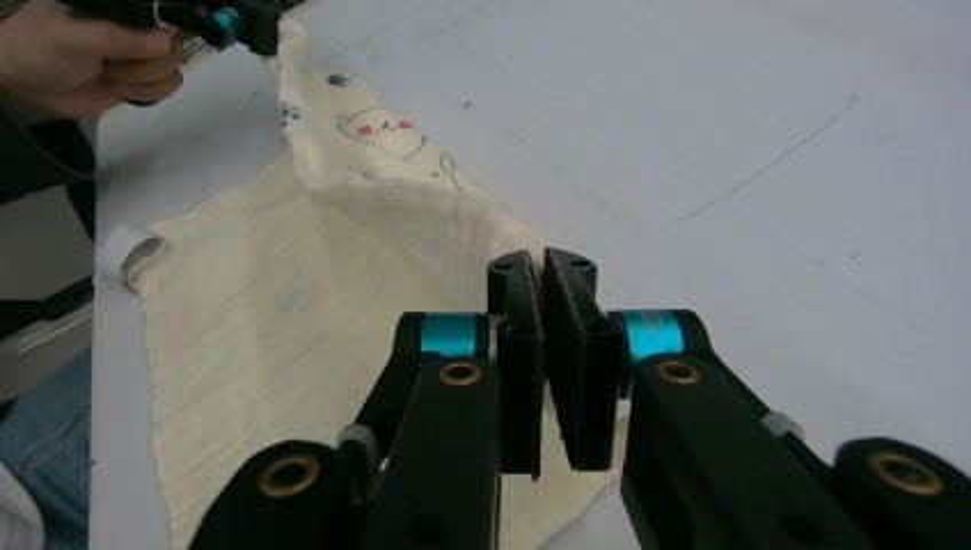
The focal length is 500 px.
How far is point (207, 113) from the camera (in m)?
0.42
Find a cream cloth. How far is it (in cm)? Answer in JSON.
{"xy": [285, 280], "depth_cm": 26.3}
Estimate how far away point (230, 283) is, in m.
0.27
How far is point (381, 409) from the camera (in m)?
0.07
